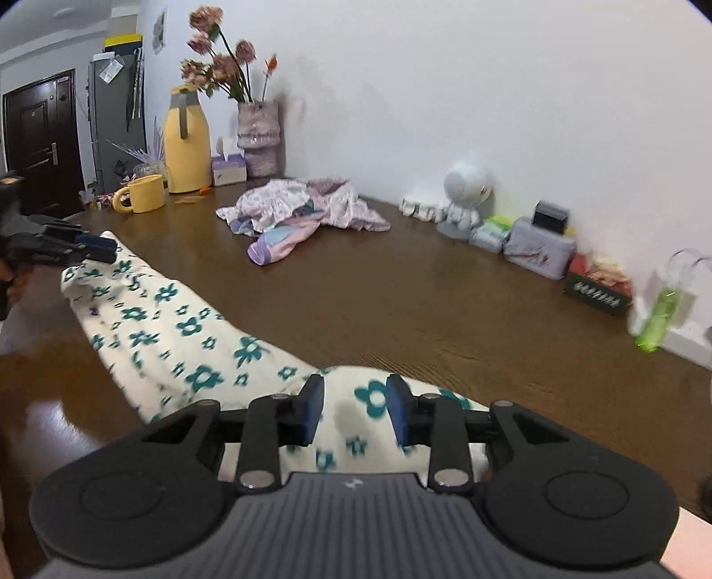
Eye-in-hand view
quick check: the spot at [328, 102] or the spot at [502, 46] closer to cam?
I'd say the spot at [502, 46].

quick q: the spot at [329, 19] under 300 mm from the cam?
No.

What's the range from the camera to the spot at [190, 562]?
The camera is 32 mm from the spot at [190, 562].

